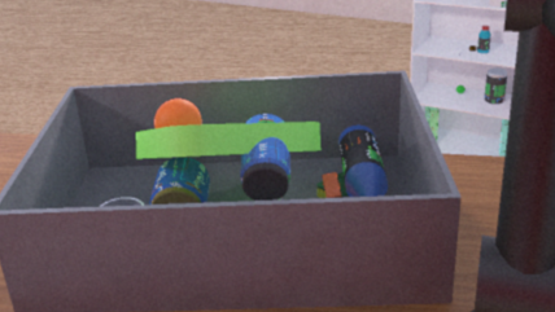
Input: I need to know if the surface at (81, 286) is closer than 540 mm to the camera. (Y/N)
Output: N
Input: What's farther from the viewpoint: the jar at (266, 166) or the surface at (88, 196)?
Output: the surface at (88, 196)
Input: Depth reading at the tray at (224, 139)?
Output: 931 mm
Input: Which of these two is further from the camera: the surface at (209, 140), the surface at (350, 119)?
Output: the surface at (350, 119)
